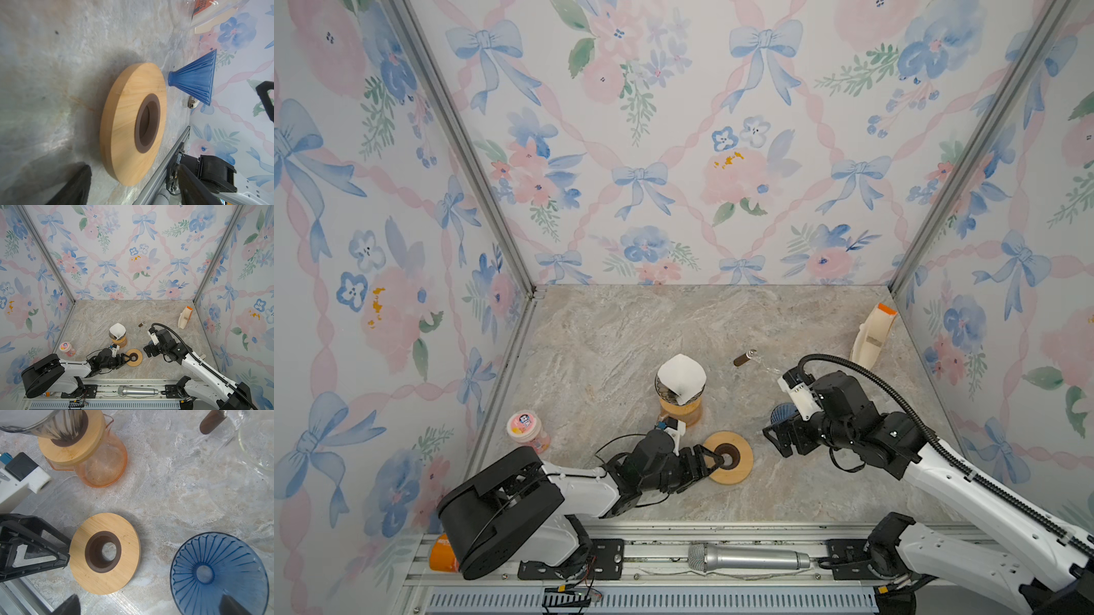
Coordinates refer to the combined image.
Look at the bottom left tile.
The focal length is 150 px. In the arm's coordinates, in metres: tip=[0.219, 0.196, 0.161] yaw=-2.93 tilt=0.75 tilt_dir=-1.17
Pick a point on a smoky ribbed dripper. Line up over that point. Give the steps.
Smoky ribbed dripper: pixel (59, 420)
Spot straight below the gripper: (165, 578)
Gap right in the image ≈ -0.093 m
Gap up in the image ≈ 0.156 m
Image right, in the arm's axes = (cos(yaw), sin(yaw)) = (cos(-2.93), sin(-2.93)) = (-0.978, -0.210)
Image up, in the arm's axes = (-sin(yaw), cos(yaw)) = (0.210, -0.978)
Move = gap right × image right + gap up × image up = -0.093 × (-0.978, -0.210) + 0.156 × (0.210, -0.978) = (0.124, -0.133) m
Goal = tip + move = (0.219, 0.196) + (0.124, -0.133) = (0.343, 0.063) m
Distance to move = √(0.124² + (-0.133)²) = 0.182 m
Lined up before moving (within 0.02 m)? 0.182 ≥ 0.02, so no
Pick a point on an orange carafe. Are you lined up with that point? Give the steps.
Orange carafe: pixel (105, 463)
Spot straight below the gripper: (165, 578)
Gap right in the image ≈ -0.111 m
Gap up in the image ≈ 0.202 m
Image right, in the arm's axes = (cos(yaw), sin(yaw)) = (cos(-2.93), sin(-2.93)) = (-0.978, -0.210)
Image up, in the arm's axes = (-sin(yaw), cos(yaw)) = (0.210, -0.978)
Move = gap right × image right + gap up × image up = -0.111 × (-0.978, -0.210) + 0.202 × (0.210, -0.978) = (0.151, -0.174) m
Goal = tip + move = (0.219, 0.196) + (0.151, -0.174) = (0.370, 0.022) m
Distance to move = √(0.151² + (-0.174)²) = 0.230 m
Lined up (within 0.02 m)? 0.230 ≥ 0.02, so no
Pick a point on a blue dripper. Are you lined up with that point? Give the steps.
Blue dripper: pixel (236, 561)
Spot straight below the gripper: (165, 578)
Gap right in the image ≈ 0.087 m
Gap up in the image ≈ 0.024 m
Image right, in the arm's axes = (cos(yaw), sin(yaw)) = (cos(-2.93), sin(-2.93)) = (-0.978, -0.210)
Image up, in the arm's axes = (-sin(yaw), cos(yaw)) = (0.210, -0.978)
Move = gap right × image right + gap up × image up = 0.087 × (-0.978, -0.210) + 0.024 × (0.210, -0.978) = (-0.080, -0.042) m
Goal = tip + move = (0.219, 0.196) + (-0.080, -0.042) = (0.139, 0.154) m
Distance to move = √((-0.080)² + (-0.042)²) = 0.090 m
Lined up (within 0.02 m)? 0.090 ≥ 0.02, so no
